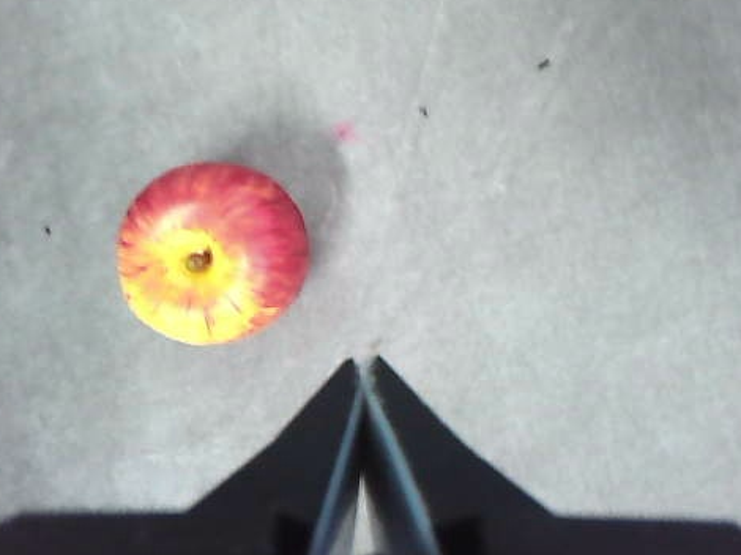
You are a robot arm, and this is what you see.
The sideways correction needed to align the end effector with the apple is 6 centimetres left.
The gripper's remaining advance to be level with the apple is 14 centimetres.
